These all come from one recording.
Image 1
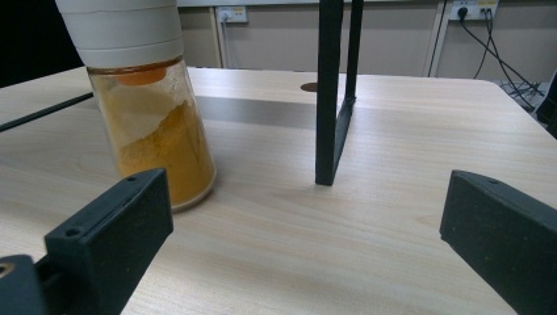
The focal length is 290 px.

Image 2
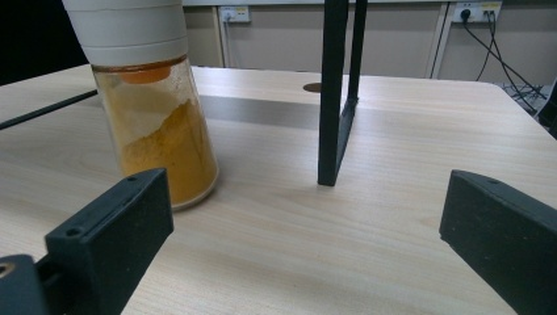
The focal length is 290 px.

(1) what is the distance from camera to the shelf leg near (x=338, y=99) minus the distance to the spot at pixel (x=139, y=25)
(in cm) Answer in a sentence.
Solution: Taking the spot at pixel (x=139, y=25) as the reference, the shelf leg near (x=338, y=99) is farther away by 2.6 cm.
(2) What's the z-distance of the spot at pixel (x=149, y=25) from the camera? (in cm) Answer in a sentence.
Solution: The range from the camera to the spot at pixel (x=149, y=25) is 8.8 cm.
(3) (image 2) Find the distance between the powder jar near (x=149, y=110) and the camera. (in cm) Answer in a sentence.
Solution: The estimated depth of the powder jar near (x=149, y=110) from the camera is 10.1 cm.
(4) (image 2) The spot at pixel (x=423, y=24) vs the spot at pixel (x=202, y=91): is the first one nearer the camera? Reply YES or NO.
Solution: NO
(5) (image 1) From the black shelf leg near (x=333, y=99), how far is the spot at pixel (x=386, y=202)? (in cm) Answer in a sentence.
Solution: Measured point to point, the black shelf leg near (x=333, y=99) and the spot at pixel (x=386, y=202) are 5.4 cm apart.
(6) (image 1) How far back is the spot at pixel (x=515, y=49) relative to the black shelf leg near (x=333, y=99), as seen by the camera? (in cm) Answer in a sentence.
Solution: The depth gap between the black shelf leg near (x=333, y=99) and the farther spot at pixel (x=515, y=49) is 82.6 cm.
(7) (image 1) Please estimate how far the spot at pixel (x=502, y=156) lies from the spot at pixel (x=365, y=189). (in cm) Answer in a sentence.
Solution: Going straight from the spot at pixel (x=502, y=156) to the spot at pixel (x=365, y=189) covers 8.9 cm.
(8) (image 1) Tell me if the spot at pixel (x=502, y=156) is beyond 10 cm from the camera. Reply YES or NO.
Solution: YES
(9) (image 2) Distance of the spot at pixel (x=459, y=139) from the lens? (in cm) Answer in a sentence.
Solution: Looking through the camera, the spot at pixel (x=459, y=139) is about 18.2 cm away.
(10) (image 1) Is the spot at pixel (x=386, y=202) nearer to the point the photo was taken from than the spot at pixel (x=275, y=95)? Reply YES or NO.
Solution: YES
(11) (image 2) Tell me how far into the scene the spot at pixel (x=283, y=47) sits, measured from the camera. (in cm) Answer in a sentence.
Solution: The estimated depth of the spot at pixel (x=283, y=47) from the camera is 114.7 cm.
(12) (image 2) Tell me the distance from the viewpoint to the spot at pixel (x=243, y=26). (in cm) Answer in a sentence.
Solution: The spot at pixel (x=243, y=26) has a depth from the camera of 115.6 cm.
